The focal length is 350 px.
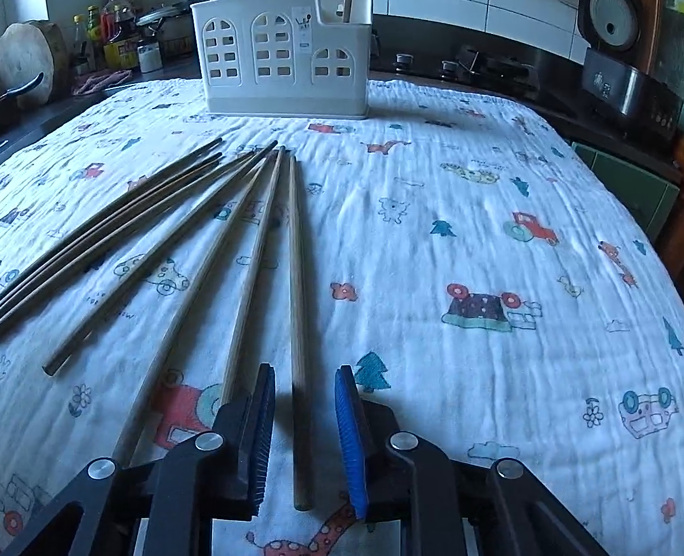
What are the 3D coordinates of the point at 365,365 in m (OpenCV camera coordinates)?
(0.010, 0.035, 0.139)

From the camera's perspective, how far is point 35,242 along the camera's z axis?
188 millimetres

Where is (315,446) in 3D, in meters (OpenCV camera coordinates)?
(-0.008, 0.058, 0.113)

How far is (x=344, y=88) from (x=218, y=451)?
1.166 feet

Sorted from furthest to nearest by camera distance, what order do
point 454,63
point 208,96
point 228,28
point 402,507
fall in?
point 454,63
point 208,96
point 228,28
point 402,507

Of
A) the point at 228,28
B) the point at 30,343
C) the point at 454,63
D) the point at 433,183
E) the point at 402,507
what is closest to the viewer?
the point at 402,507

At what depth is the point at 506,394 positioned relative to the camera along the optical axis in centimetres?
13.0

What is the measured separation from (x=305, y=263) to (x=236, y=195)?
3.32 inches

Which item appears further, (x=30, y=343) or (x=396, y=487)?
(x=30, y=343)

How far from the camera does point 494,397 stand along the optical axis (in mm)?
129

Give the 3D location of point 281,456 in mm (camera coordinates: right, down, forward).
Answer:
(-19, 61, 109)

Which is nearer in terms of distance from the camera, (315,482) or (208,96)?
(315,482)

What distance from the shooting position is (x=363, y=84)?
33.2 centimetres

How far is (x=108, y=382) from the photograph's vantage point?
4.74 inches

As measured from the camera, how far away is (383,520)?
0.062m

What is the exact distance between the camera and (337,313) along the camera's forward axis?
15.7cm

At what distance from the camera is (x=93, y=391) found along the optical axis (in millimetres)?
116

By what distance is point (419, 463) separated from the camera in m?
0.069

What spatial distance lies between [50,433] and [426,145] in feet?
1.114

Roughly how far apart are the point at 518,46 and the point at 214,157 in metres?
1.153

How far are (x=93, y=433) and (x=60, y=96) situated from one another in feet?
3.494

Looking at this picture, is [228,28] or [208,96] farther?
[208,96]

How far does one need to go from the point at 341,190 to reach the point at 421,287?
0.097 metres
